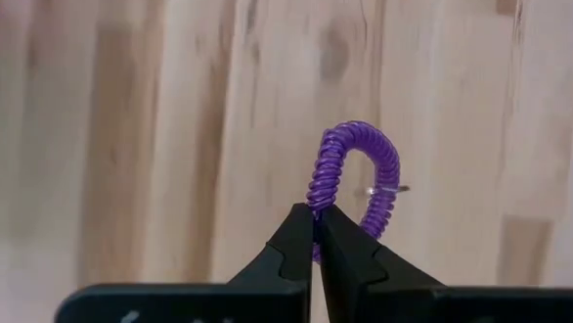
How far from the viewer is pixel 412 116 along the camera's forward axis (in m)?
0.201

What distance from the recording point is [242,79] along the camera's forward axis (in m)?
0.205

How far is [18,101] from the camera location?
8.25 inches

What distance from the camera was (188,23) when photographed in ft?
0.678

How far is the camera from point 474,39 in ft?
0.658

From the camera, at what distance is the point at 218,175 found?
0.204 metres

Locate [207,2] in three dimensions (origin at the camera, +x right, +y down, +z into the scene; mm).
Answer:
(-51, -103, 206)

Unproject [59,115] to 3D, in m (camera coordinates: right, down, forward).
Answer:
(-0.149, -0.030, 0.208)

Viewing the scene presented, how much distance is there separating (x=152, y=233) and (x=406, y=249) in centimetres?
16.4

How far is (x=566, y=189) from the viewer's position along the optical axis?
19.8cm

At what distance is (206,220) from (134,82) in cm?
10.1

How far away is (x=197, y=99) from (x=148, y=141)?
0.042 meters

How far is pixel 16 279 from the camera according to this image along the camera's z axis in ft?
0.682

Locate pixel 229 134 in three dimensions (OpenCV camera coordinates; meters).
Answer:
(-0.037, -0.017, 0.205)

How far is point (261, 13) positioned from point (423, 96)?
0.384 ft

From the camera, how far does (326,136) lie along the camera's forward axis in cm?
10.5

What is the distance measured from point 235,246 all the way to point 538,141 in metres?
0.206

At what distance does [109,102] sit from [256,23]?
0.109 meters
